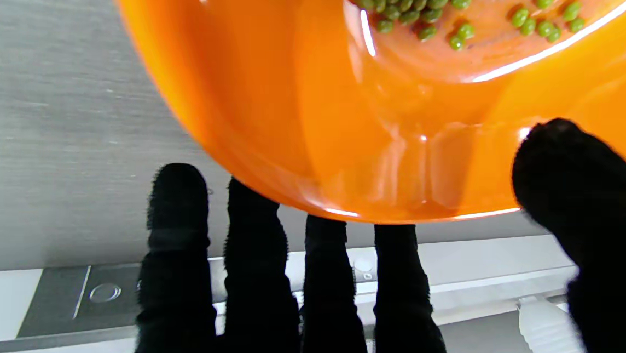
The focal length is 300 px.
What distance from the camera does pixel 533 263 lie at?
46.8 centimetres

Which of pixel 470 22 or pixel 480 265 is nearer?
pixel 470 22

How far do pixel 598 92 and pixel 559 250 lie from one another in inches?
20.27

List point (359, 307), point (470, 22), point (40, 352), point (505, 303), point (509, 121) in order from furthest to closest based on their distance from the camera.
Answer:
point (505, 303), point (359, 307), point (40, 352), point (509, 121), point (470, 22)

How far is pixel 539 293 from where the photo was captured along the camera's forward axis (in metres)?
0.43

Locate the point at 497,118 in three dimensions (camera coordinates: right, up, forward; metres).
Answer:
(0.075, 0.024, 0.122)

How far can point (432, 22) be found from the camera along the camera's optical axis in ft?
0.31

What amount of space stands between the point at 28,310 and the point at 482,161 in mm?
386

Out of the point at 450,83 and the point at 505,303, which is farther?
the point at 505,303

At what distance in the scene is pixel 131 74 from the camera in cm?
10.4

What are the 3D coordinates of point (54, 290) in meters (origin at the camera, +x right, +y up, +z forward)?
(-0.251, -0.111, 0.285)

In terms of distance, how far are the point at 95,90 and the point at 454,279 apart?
0.45 m

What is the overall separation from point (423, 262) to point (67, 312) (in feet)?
1.35

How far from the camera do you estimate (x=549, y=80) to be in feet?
0.38

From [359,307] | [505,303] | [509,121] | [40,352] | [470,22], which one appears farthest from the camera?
[505,303]

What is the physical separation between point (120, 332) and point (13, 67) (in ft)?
0.89

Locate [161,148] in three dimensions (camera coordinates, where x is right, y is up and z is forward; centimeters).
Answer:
(-7.3, 1.4, 14.4)

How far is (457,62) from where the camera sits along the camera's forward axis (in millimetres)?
108

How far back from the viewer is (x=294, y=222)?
0.883ft

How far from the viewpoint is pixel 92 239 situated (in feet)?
0.79

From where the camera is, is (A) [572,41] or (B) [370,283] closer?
(A) [572,41]

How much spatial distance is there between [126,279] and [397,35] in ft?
1.12

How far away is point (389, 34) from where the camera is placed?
0.314ft
